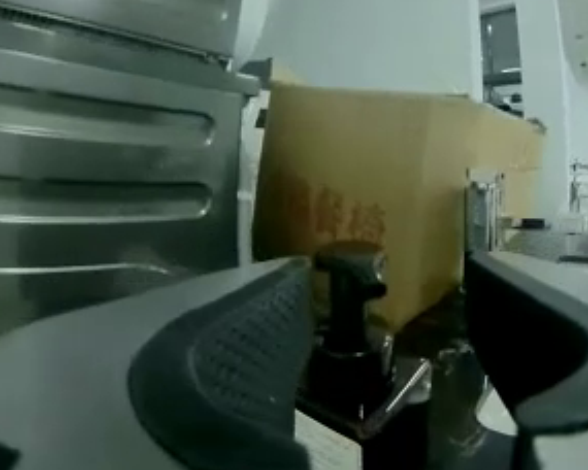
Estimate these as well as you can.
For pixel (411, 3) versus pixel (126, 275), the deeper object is pixel (411, 3).
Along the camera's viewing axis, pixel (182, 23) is 0.347 metres out.
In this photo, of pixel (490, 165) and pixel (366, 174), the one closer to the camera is pixel (490, 165).
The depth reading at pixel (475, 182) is 0.342 metres.
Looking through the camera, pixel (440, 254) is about 0.451 metres away.
